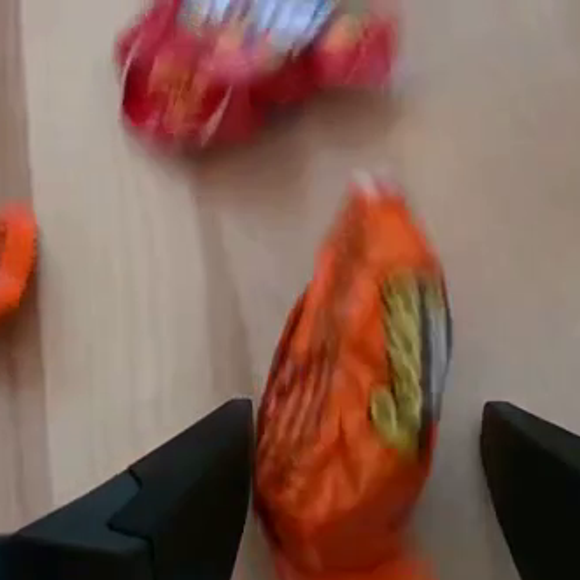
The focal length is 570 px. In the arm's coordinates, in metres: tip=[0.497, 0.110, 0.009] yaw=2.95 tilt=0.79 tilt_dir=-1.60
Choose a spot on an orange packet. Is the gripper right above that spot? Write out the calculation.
Orange packet: at (351, 395)
Spot straight below the gripper: (371, 416)
Gap right in the image ≈ -0.002 m
Gap up in the image ≈ -0.002 m
Image right, in the arm's axes = (cos(yaw), sin(yaw)) = (cos(2.95), sin(2.95)) = (-0.982, 0.190)
Image up, in the arm's axes = (-sin(yaw), cos(yaw)) = (-0.190, -0.982)
Move = gap right × image right + gap up × image up = -0.002 × (-0.982, 0.190) + (-0.002) × (-0.190, -0.982) = (0.002, 0.002) m
Goal = tip + move = (0.497, 0.110) + (0.002, 0.002) = (0.499, 0.112) m
Distance to move = √(0.002² + 0.002²) = 0.003 m
Lined up (within 0.02 m)? 0.003 < 0.02, so yes
